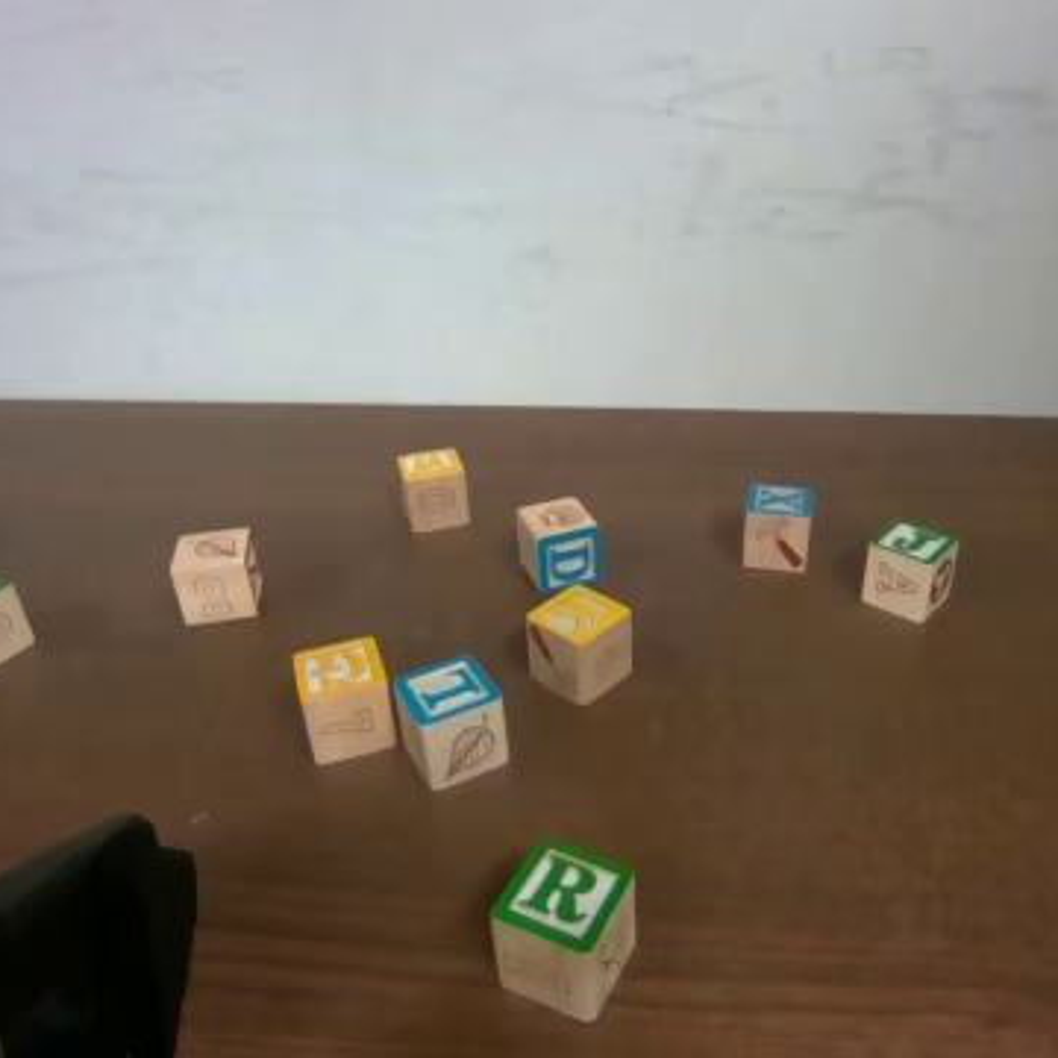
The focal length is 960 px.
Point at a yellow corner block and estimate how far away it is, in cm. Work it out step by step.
Location: (339, 671)
Edge pixels: (298, 679), (381, 658)
Apparent size = sqrt((381 - 298)**2 + (679 - 658)**2) = 86 px
Real size ~ 3.0 cm
Distance = focal length * real size / apparent size = 960 * 3.0 / 86 = 33.5 cm
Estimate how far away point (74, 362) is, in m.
0.63
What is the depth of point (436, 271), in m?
0.59
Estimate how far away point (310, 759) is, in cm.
34.7
